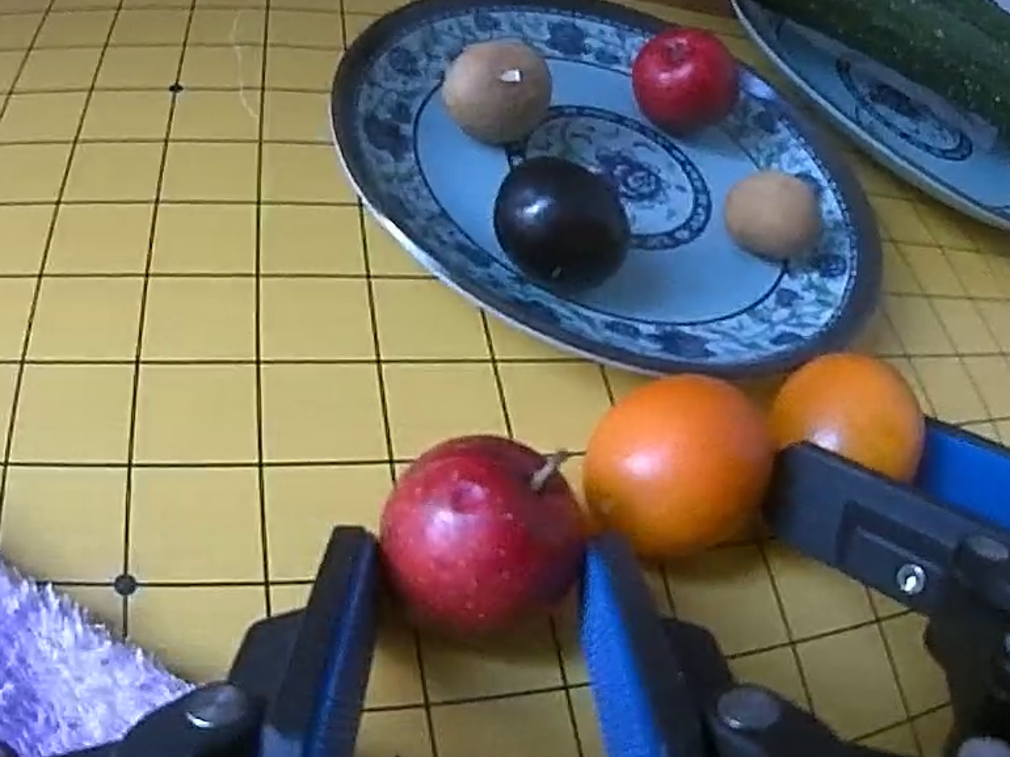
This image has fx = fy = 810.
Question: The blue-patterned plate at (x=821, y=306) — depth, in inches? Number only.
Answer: 7

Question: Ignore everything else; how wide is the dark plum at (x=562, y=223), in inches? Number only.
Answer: 1

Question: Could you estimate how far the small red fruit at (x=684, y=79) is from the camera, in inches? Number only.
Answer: 8

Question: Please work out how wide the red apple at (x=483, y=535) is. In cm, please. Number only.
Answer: 3

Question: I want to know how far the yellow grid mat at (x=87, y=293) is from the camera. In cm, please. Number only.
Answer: 15

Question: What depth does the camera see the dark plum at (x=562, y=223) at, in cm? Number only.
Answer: 16

